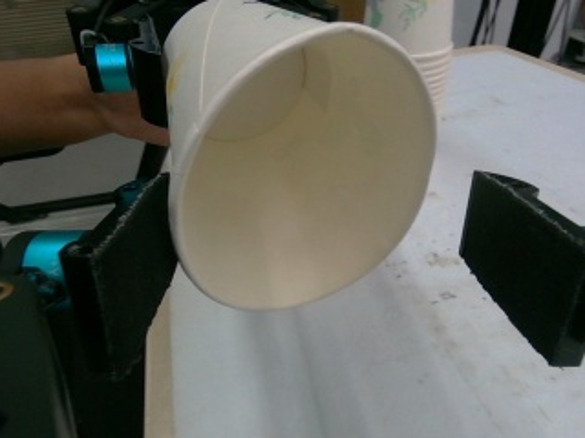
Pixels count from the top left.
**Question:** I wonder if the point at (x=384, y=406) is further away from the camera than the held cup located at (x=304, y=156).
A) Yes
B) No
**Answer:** A

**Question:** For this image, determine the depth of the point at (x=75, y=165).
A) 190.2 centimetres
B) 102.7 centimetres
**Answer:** A

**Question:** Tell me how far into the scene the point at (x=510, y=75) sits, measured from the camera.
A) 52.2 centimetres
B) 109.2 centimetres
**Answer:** A

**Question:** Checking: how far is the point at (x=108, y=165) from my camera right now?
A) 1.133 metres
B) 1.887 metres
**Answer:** B

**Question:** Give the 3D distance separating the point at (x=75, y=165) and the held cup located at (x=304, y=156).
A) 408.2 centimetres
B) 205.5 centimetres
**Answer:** B

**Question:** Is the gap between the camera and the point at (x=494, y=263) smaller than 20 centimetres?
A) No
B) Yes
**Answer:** B

